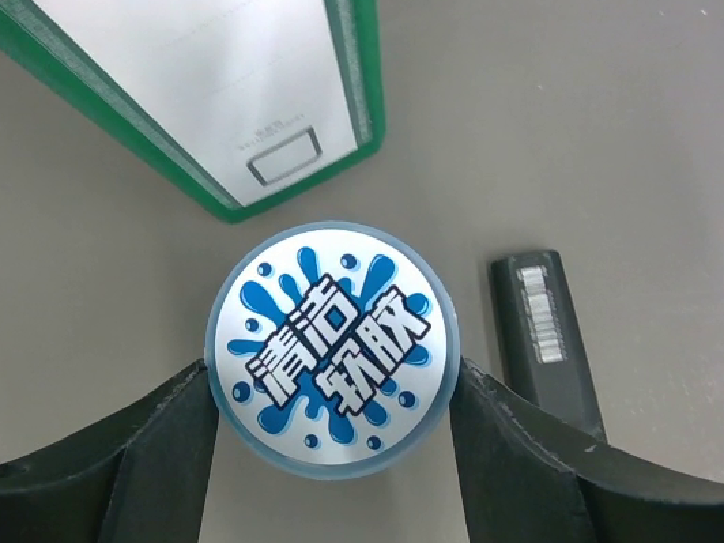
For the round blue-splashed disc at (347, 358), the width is 2.4 in.
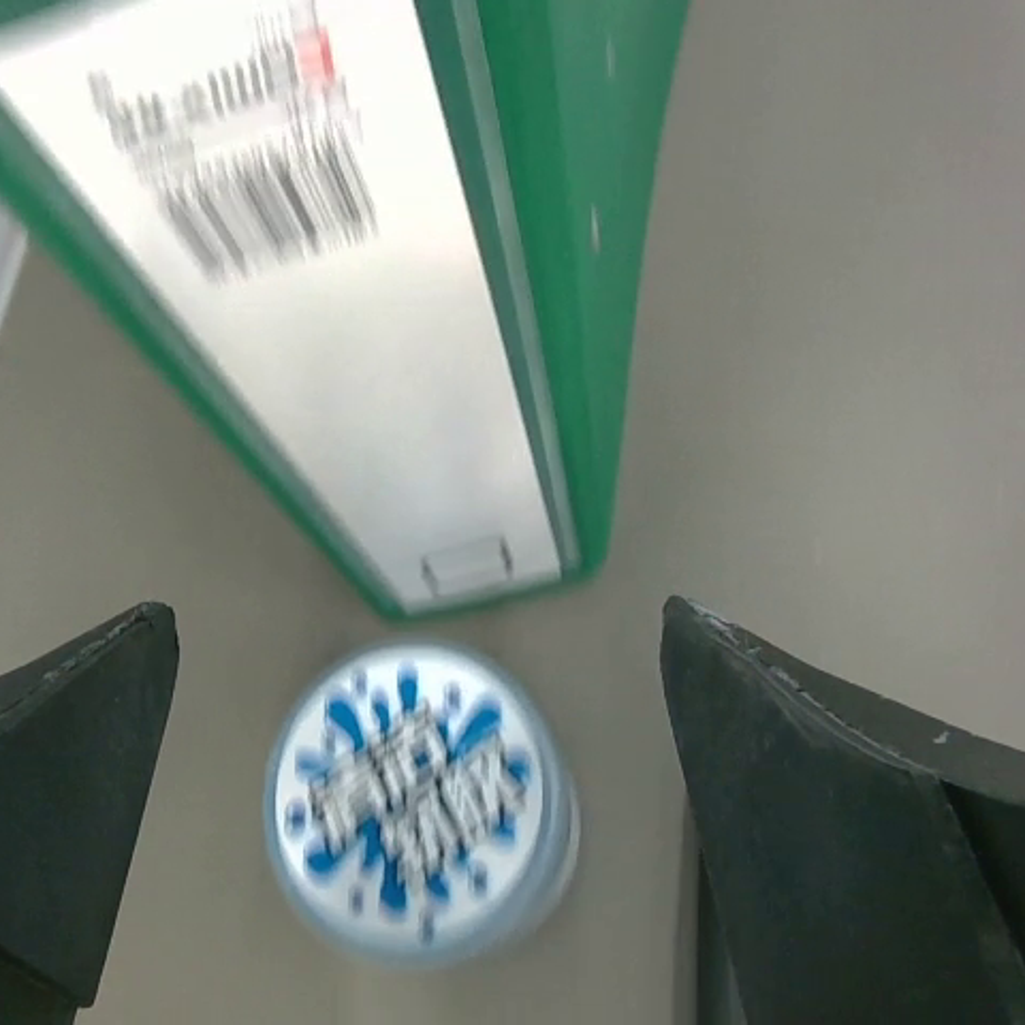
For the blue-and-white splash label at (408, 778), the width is 2.3 in.
